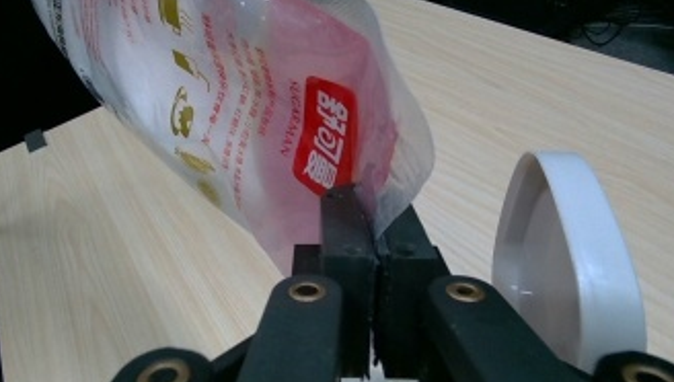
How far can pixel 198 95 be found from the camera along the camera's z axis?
15.8cm

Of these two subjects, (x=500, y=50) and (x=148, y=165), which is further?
(x=500, y=50)

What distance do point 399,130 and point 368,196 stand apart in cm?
1.7

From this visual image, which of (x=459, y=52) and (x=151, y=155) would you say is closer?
(x=151, y=155)

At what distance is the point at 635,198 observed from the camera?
33.1cm

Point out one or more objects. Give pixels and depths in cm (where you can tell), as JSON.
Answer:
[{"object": "white lid", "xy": [562, 255]}, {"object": "pouch", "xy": [247, 101], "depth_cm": 13.9}]

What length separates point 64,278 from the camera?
354mm

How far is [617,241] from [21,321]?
390 millimetres

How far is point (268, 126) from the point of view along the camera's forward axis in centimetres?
14.0

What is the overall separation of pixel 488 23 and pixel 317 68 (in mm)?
516

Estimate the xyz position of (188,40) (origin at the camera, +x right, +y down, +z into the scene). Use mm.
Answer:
(-48, -49, 142)

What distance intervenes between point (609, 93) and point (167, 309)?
1.403 ft

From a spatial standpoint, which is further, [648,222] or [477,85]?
[477,85]

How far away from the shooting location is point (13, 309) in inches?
13.35

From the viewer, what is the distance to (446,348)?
65mm

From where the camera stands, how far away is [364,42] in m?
0.096

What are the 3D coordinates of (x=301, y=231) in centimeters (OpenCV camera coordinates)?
(-1.3, 1.4, 15.6)

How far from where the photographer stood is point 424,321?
75mm
